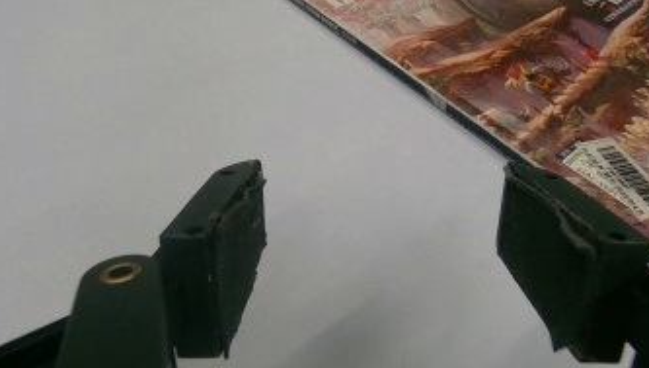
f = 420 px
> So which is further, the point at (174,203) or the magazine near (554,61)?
magazine near (554,61)
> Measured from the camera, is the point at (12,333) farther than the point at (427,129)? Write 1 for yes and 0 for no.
0
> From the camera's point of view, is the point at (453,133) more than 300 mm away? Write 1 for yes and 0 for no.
0
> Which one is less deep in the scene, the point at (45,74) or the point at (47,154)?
point at (47,154)
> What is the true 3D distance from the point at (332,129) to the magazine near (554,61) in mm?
121
